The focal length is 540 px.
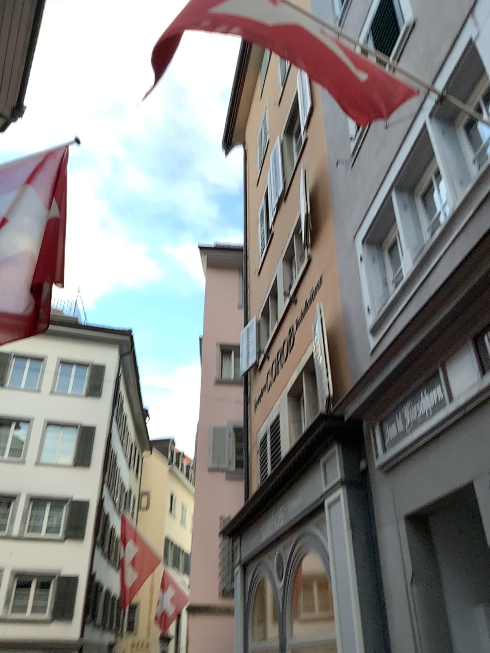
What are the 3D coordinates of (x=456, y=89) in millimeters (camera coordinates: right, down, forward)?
(1666, -1805, 4254)

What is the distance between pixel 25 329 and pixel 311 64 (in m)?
2.32

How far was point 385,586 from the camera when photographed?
438 centimetres

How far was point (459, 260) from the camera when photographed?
3389mm

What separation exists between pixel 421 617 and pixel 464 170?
131 inches

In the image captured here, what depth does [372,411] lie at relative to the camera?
15.6 ft

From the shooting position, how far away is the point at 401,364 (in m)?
4.32

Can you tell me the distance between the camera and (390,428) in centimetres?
458

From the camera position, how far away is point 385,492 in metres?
4.56

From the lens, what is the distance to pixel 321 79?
209 centimetres

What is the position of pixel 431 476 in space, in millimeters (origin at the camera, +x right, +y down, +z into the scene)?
(1388, 1165, 4027)

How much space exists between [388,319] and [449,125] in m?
1.61

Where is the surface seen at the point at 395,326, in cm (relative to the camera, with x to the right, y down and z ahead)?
(117, 5, 419)

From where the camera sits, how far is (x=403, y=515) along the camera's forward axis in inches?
171

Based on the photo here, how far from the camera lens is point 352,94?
84.1 inches
